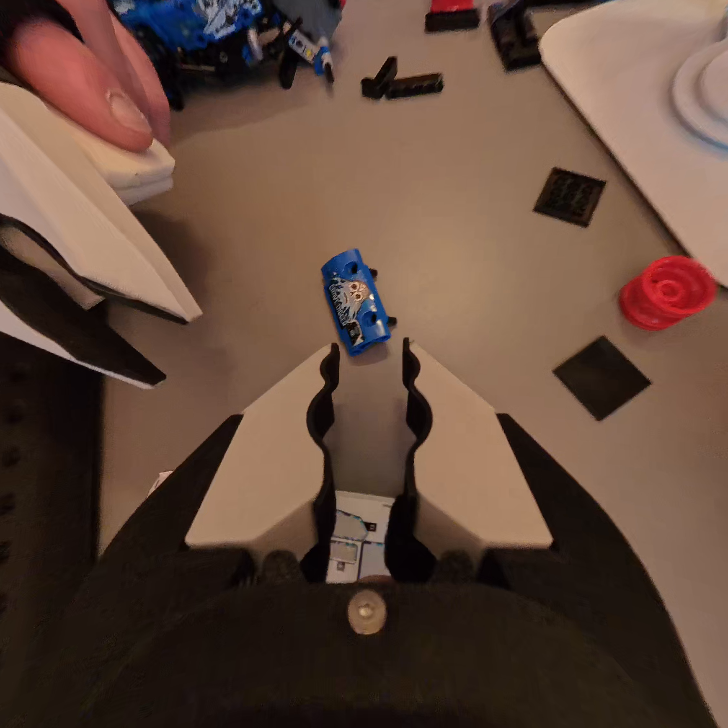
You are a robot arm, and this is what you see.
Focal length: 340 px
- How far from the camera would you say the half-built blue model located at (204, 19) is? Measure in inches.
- 8.5 inches.
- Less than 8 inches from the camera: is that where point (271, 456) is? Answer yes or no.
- Yes.
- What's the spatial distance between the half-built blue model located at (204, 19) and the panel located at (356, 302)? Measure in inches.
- 8.0 inches.
